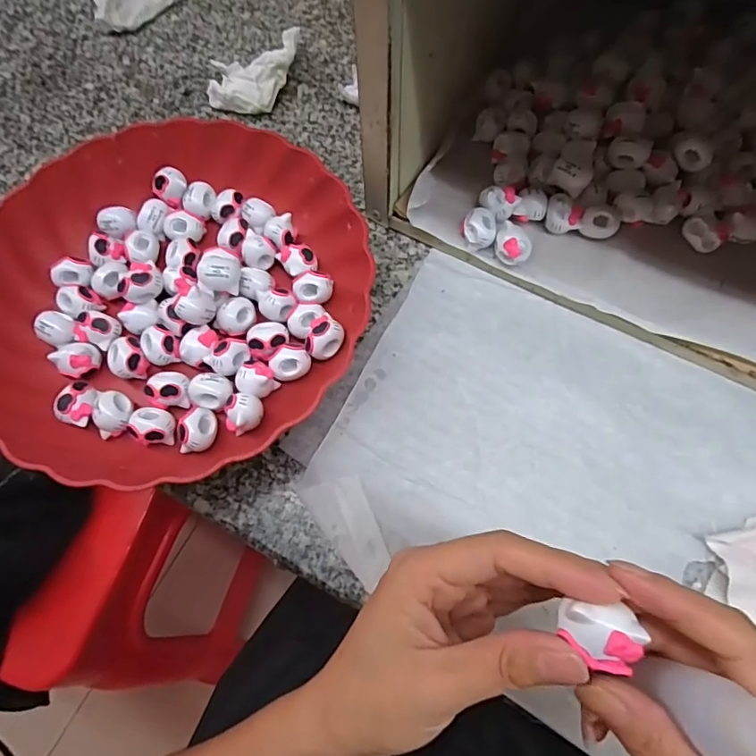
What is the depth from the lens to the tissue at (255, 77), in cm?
40.1
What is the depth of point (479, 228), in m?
0.324
